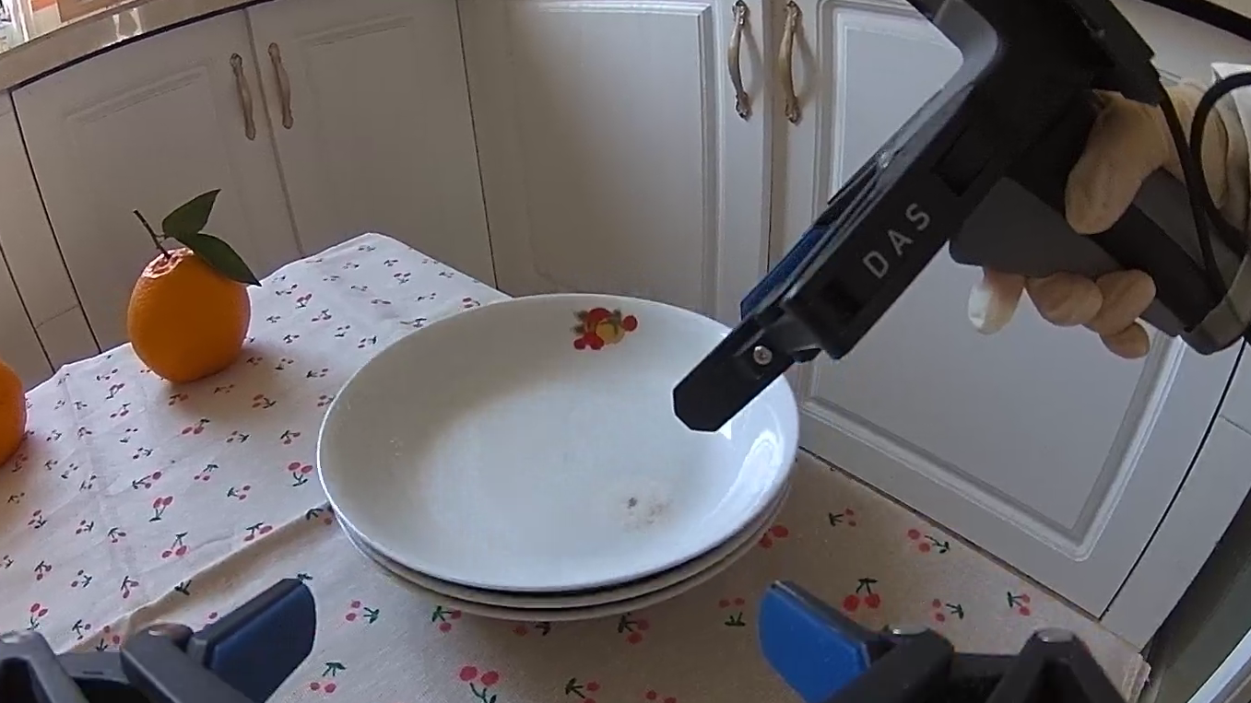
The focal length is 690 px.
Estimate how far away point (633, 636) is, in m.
0.23
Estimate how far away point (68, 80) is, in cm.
71.1
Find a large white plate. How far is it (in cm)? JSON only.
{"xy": [513, 447], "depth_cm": 29.9}
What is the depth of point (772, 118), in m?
0.71
